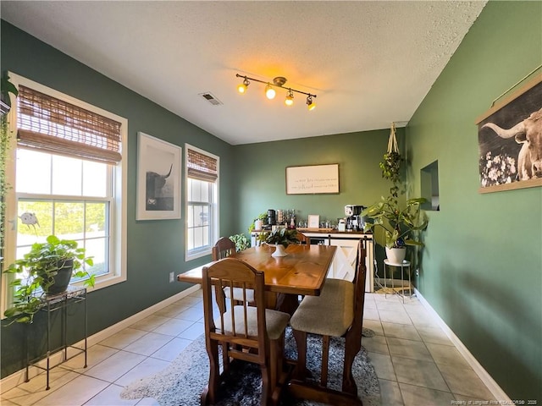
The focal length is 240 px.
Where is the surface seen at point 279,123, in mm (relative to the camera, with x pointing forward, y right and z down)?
(3758, 140, -1251)

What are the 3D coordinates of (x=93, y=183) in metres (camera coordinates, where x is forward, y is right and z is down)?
(2.34, -1.75, -0.20)

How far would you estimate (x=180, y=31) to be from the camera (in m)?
1.78

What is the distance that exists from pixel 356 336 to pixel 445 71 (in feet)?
8.22

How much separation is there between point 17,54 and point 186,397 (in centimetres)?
271

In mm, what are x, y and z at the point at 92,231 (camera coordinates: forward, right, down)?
(2324, -1742, 277)

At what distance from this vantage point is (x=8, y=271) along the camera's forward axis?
1594 millimetres

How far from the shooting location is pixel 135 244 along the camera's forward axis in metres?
2.67

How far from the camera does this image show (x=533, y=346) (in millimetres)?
1261

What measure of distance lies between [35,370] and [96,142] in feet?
6.24

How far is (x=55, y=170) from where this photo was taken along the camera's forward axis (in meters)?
2.03

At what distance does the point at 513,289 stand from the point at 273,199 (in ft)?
11.7

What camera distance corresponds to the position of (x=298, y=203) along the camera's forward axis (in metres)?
4.50

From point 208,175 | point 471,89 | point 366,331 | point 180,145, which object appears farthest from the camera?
point 208,175

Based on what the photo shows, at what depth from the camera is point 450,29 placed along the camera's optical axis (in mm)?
1792

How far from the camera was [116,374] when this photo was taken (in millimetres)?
1793

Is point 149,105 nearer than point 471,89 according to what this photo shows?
No

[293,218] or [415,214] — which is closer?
[415,214]

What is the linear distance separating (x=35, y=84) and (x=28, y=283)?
1.51 m

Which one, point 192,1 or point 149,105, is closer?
point 192,1

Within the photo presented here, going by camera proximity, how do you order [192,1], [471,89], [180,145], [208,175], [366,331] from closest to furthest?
[192,1] < [471,89] < [366,331] < [180,145] < [208,175]

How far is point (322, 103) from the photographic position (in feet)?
9.91

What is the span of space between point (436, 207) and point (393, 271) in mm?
1541
